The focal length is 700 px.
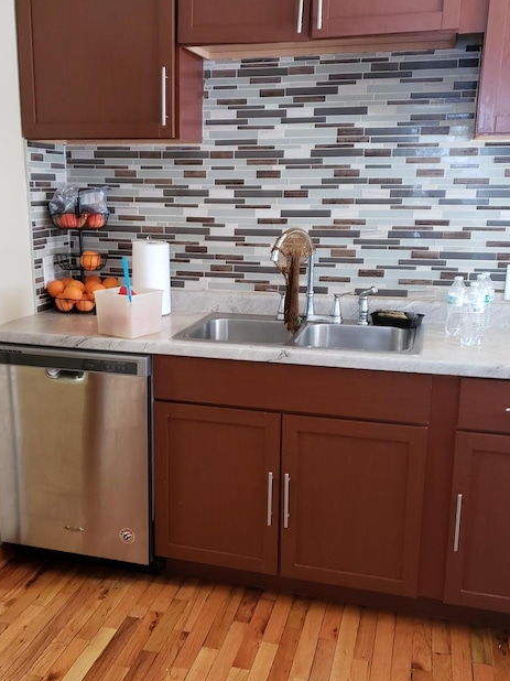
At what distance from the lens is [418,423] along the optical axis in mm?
2108

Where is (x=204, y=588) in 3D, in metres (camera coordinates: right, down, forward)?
(-0.18, 0.87, 2.42)

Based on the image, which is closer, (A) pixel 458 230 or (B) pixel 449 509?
(B) pixel 449 509

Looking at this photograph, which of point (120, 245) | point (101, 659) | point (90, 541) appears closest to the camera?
point (101, 659)

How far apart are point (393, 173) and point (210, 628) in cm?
169

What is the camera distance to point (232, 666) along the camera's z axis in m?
2.04

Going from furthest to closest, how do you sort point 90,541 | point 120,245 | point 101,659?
point 120,245
point 90,541
point 101,659

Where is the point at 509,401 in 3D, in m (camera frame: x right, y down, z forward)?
(0.73, 0.18, 2.03)

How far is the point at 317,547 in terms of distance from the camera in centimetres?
227

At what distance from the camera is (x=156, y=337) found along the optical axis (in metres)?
2.30

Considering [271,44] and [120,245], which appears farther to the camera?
[120,245]

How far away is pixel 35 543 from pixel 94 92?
162 cm

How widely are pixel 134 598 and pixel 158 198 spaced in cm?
152

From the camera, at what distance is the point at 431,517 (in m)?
2.17

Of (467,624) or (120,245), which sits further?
(120,245)

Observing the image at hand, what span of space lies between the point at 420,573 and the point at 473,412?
0.56 metres

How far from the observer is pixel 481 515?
6.97 feet

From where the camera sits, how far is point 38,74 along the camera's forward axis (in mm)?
2446

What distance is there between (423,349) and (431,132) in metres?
0.84

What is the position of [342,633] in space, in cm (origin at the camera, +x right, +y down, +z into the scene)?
(27, 92, 221)

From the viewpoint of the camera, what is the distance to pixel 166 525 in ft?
7.82

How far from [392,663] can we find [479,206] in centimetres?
154

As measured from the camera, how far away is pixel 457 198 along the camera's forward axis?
2523 mm
